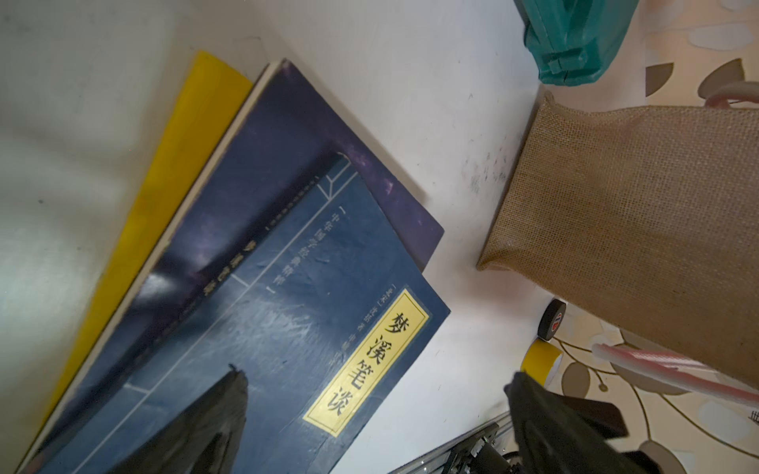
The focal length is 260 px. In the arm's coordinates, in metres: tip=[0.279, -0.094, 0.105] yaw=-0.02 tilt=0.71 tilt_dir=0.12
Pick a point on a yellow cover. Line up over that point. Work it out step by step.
Yellow cover: pixel (165, 196)
Going straight down, the gripper lands at: (308, 309)
Error right in the picture ≈ -0.044 m
Error up in the picture ≈ 0.057 m
Picture right, in the arm's axes = (cos(yaw), sin(yaw)) = (cos(-0.02), sin(-0.02)) = (1.000, -0.020)
Picture up, in the arm's axes = (-sin(yaw), cos(yaw)) = (0.020, 1.000)
Move = error right × picture right + error up × picture up = -0.044 × (1.000, -0.020) + 0.057 × (0.020, 1.000) = (-0.043, 0.058) m
Goal = tip + move = (0.279, -0.094) + (-0.043, 0.058) = (0.236, -0.036) m
Length of the move = √((-0.043)² + 0.058²) = 0.072 m
Lined up before moving (within 0.02 m)? 0.072 ≥ 0.02, so no
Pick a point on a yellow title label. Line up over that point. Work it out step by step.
Yellow title label: pixel (368, 363)
Going straight down, the gripper lands at: (308, 309)
Error right in the picture ≈ 0.031 m
Error up in the picture ≈ -0.047 m
Picture right, in the arm's axes = (cos(yaw), sin(yaw)) = (cos(-0.02), sin(-0.02)) = (1.000, -0.020)
Picture up, in the arm's axes = (-sin(yaw), cos(yaw)) = (0.020, 1.000)
Move = error right × picture right + error up × picture up = 0.031 × (1.000, -0.020) + (-0.047) × (0.020, 1.000) = (0.030, -0.048) m
Goal = tip + move = (0.279, -0.094) + (0.030, -0.048) = (0.309, -0.142) m
Length of the move = √(0.030² + (-0.048)²) = 0.057 m
Lined up before moving (within 0.02 m)? 0.057 ≥ 0.02, so no
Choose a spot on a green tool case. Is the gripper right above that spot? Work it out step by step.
Green tool case: pixel (576, 40)
Going straight down, the gripper lands at: (308, 309)
Error right in the picture ≈ 0.229 m
Error up in the picture ≈ 0.140 m
Picture right, in the arm's axes = (cos(yaw), sin(yaw)) = (cos(-0.02), sin(-0.02)) = (1.000, -0.020)
Picture up, in the arm's axes = (-sin(yaw), cos(yaw)) = (0.020, 1.000)
Move = error right × picture right + error up × picture up = 0.229 × (1.000, -0.020) + 0.140 × (0.020, 1.000) = (0.232, 0.135) m
Goal = tip + move = (0.279, -0.094) + (0.232, 0.135) = (0.511, 0.041) m
Length of the move = √(0.232² + 0.135²) = 0.268 m
Lined up (within 0.02 m)? 0.268 ≥ 0.02, so no
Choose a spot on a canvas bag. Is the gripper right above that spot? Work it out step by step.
Canvas bag: pixel (637, 206)
Going straight down, the gripper lands at: (308, 309)
Error right in the picture ≈ 0.277 m
Error up in the picture ≈ 0.019 m
Picture right, in the arm's axes = (cos(yaw), sin(yaw)) = (cos(-0.02), sin(-0.02)) = (1.000, -0.020)
Picture up, in the arm's axes = (-sin(yaw), cos(yaw)) = (0.020, 1.000)
Move = error right × picture right + error up × picture up = 0.277 × (1.000, -0.020) + 0.019 × (0.020, 1.000) = (0.277, 0.013) m
Goal = tip + move = (0.279, -0.094) + (0.277, 0.013) = (0.556, -0.081) m
Length of the move = √(0.277² + 0.013²) = 0.277 m
Lined up (within 0.02 m)? 0.277 ≥ 0.02, so no
